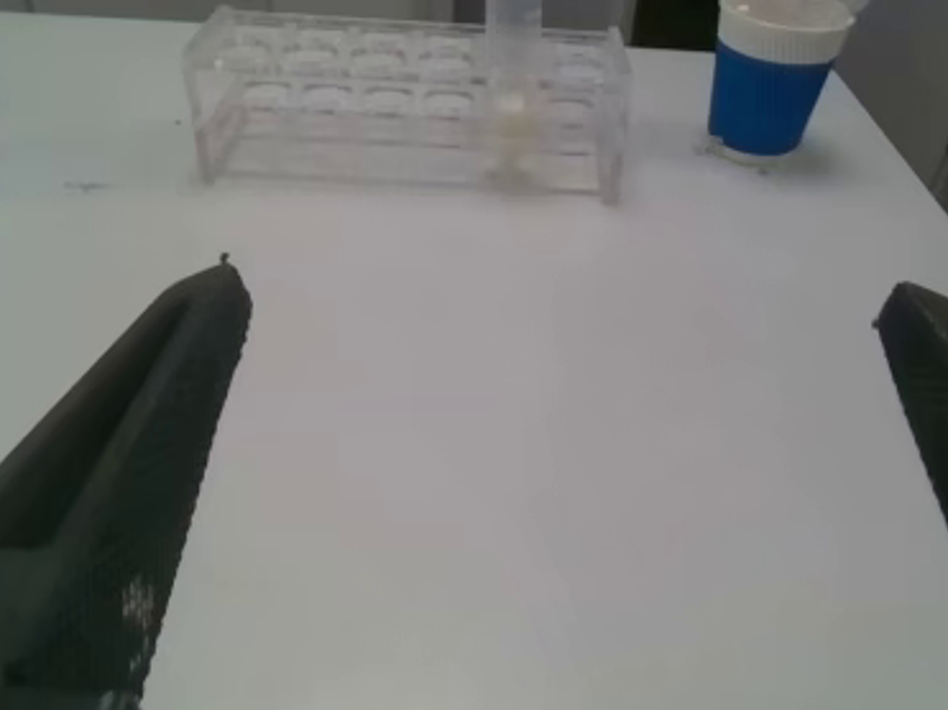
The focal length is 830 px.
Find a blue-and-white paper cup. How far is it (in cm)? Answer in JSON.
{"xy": [783, 24], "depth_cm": 50.0}
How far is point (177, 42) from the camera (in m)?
0.63
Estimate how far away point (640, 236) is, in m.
0.45
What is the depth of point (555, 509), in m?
0.31
